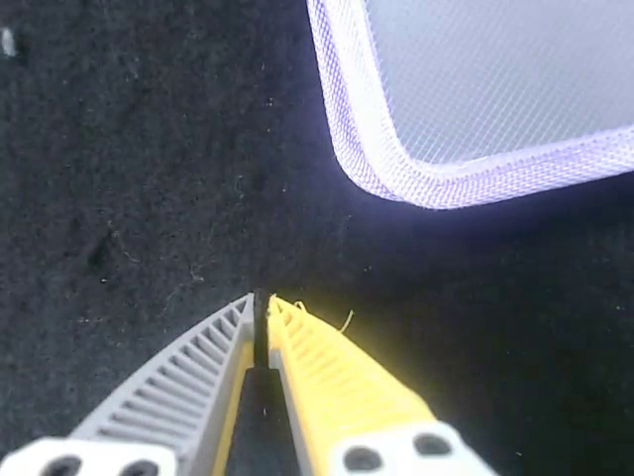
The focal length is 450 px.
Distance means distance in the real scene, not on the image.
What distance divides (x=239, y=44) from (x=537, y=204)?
4.05 inches

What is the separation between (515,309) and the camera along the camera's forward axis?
13.3 cm

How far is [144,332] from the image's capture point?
0.14m

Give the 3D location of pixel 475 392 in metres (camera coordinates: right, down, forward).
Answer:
(0.050, 0.047, 0.132)

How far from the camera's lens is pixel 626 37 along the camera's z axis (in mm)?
135

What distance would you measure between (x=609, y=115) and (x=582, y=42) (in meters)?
0.02

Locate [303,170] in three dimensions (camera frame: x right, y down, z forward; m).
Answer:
(-0.001, -0.019, 0.138)

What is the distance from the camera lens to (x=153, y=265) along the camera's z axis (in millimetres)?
138

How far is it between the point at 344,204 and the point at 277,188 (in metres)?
0.02

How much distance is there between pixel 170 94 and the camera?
0.462ft

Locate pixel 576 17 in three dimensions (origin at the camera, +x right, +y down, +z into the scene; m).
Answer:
(0.082, -0.065, 0.136)

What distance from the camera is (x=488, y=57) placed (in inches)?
5.37

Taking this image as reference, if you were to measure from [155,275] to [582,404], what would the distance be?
0.13 meters

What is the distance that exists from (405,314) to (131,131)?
0.10 metres

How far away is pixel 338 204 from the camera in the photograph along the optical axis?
13.7 cm

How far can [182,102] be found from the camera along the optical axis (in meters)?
0.14

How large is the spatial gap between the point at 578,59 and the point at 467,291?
3.02 inches

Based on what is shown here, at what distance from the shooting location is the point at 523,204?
135 mm
